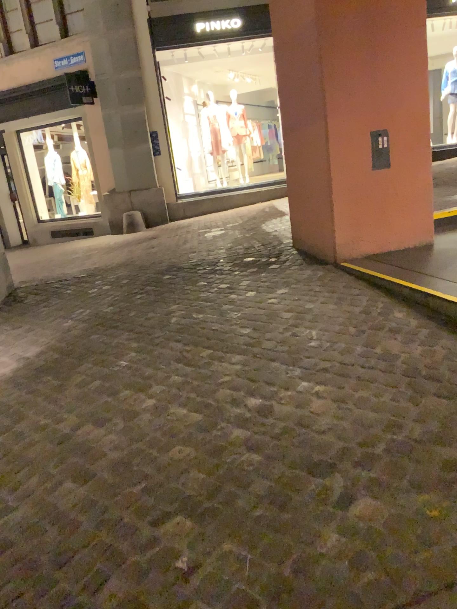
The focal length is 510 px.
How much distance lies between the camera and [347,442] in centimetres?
203

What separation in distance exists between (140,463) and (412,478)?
3.63 feet

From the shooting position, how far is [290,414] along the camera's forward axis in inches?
90.7

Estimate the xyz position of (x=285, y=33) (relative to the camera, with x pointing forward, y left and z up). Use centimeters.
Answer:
(393, -45, 206)

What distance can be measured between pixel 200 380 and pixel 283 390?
51cm

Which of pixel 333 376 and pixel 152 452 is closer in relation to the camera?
pixel 152 452

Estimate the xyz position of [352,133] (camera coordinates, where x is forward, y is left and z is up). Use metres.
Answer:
(4.04, -1.00, 1.32)

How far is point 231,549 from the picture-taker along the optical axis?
1.64m

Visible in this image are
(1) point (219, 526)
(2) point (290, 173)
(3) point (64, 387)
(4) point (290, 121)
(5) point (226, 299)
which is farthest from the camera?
(2) point (290, 173)

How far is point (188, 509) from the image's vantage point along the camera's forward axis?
186cm

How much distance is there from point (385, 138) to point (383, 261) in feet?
3.35

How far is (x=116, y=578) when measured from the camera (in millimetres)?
1623

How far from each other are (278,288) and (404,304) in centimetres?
107

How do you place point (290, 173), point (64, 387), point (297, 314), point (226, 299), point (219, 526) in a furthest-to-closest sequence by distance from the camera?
point (290, 173) > point (226, 299) > point (297, 314) > point (64, 387) > point (219, 526)

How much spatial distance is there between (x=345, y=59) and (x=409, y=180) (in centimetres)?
110

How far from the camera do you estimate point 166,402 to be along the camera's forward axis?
8.67 feet

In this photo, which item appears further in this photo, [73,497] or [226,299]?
[226,299]

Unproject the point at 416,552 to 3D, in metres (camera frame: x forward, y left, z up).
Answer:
(1.50, -0.56, -0.75)

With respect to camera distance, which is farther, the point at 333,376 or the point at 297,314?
the point at 297,314

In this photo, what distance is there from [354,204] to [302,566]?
126 inches

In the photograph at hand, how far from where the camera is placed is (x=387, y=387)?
232cm

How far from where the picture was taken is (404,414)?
2.12 meters

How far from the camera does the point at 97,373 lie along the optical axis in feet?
10.3
